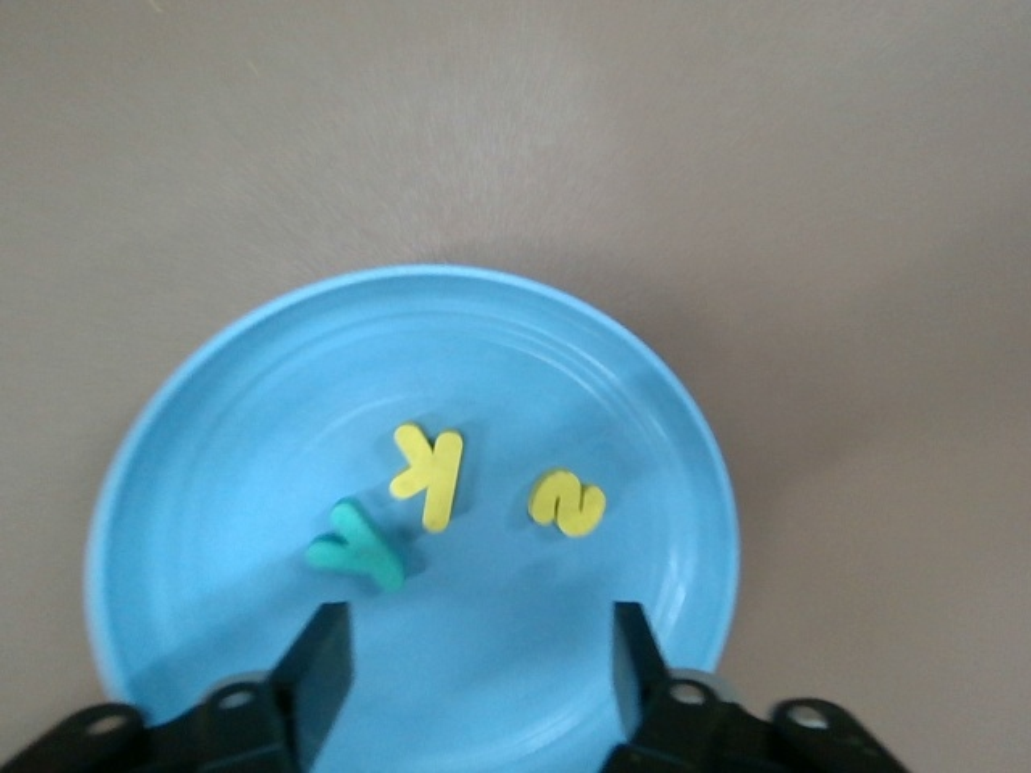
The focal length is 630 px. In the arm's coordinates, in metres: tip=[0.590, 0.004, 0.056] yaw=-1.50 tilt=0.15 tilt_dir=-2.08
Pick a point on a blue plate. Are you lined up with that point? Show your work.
Blue plate: pixel (485, 667)
Where the gripper would land: (471, 551)
Gap right in the picture ~ 0.003 m
Gap up in the picture ~ -0.042 m
Picture right, in the arm's axes = (cos(yaw), sin(yaw)) = (cos(-1.50), sin(-1.50)) = (0.071, -0.997)
Picture up, in the arm's axes = (-sin(yaw), cos(yaw)) = (0.997, 0.071)
Move = gap right * picture right + gap up * picture up = 0.003 * (0.071, -0.997) + (-0.042) * (0.997, 0.071) = (-0.042, -0.006) m
Goal = tip + move = (0.590, 0.004) + (-0.042, -0.006) = (0.548, -0.002) m
Distance to move = sqrt((-0.042)**2 + (-0.006)**2) = 0.042 m
Lined up (within 0.02 m)? 0.042 >= 0.02, so no
